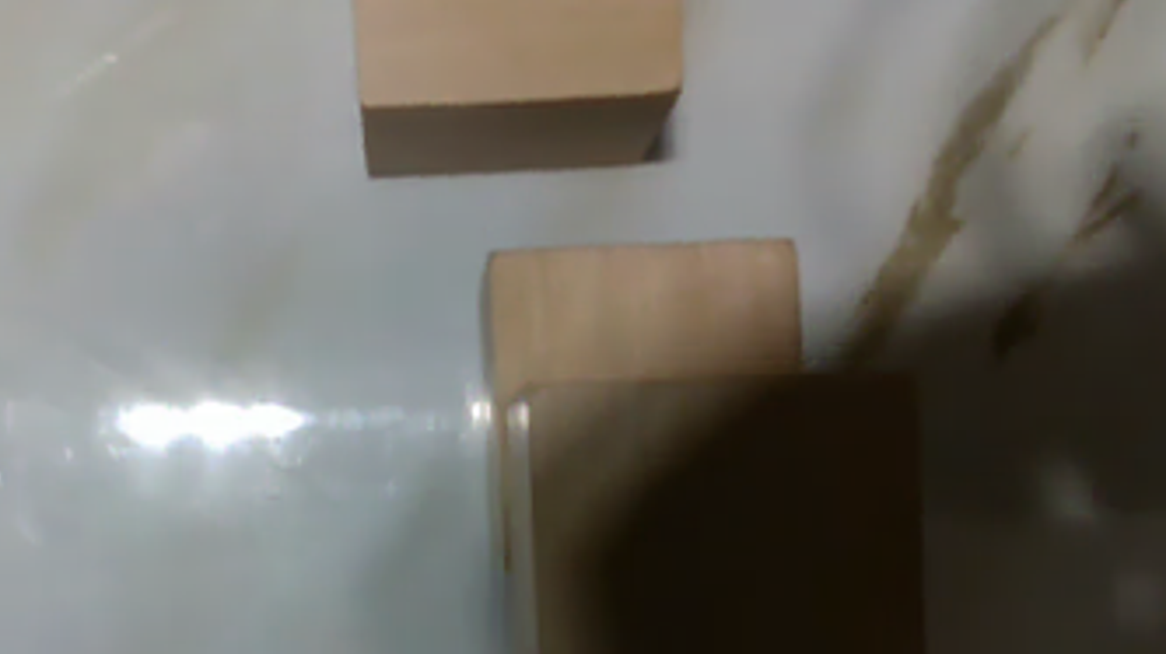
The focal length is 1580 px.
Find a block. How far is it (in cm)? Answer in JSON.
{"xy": [516, 15], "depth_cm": 24.3}
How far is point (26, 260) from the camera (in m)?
0.289
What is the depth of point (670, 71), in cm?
24.4
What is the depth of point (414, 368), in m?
0.292
